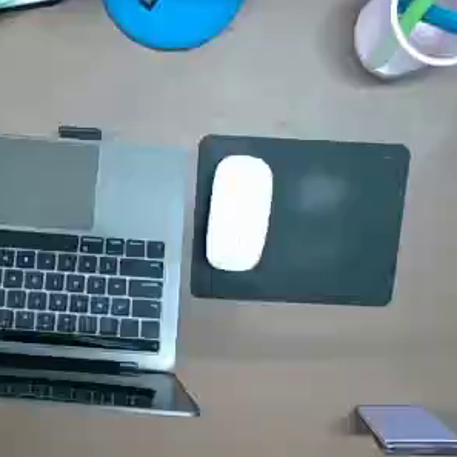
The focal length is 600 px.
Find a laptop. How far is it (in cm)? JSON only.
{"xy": [13, 271], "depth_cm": 54.3}
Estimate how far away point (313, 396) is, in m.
0.638
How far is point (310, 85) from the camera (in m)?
0.576
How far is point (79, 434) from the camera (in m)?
0.651
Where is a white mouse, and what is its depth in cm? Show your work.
Position in the image: (242, 177)
Endpoints: (232, 269), (246, 156)
Apparent size = sqrt((246 - 232)^2 + (269 - 156)^2) = 114 px
Physical size ≈ 11.0 cm
Depth = focal length * physical size / apparent size = 600 * 11.0 / 114 = 57.9 cm
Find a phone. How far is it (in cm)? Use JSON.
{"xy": [403, 428], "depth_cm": 58.1}
